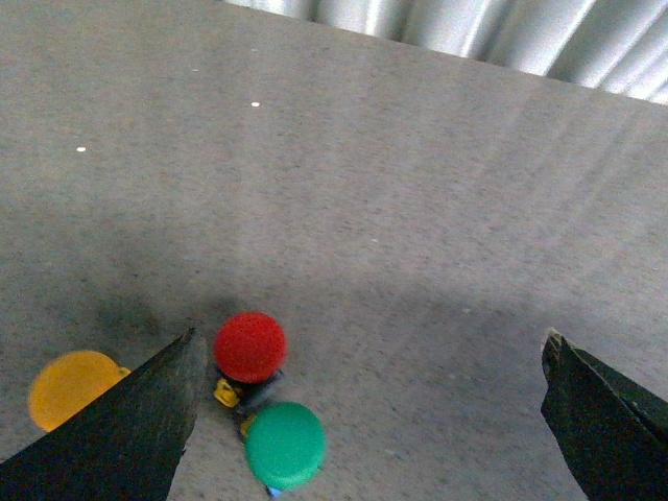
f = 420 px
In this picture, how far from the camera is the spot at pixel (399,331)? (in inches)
12.0 inches
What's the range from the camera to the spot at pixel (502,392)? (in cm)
28.9 centimeters
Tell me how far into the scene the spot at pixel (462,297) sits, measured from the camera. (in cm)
33.2 centimeters
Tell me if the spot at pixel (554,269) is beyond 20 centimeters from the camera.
yep
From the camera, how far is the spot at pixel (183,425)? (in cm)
8.9 centimeters
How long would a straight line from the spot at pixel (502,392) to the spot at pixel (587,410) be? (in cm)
22.4 centimeters
